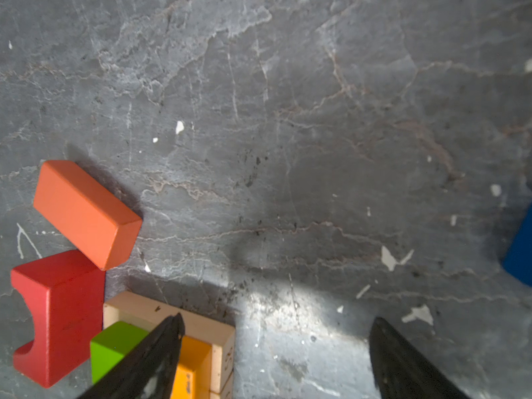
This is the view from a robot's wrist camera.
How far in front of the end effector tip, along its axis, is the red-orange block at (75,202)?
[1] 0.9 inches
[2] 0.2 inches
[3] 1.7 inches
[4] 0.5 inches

3

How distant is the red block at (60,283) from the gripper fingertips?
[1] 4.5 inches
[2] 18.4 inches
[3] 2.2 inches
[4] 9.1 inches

1

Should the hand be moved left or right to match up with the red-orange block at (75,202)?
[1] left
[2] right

1

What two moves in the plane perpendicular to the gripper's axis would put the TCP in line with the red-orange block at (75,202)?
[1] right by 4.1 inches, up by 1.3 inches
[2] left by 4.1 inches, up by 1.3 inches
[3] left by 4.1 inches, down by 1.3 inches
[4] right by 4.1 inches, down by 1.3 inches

2

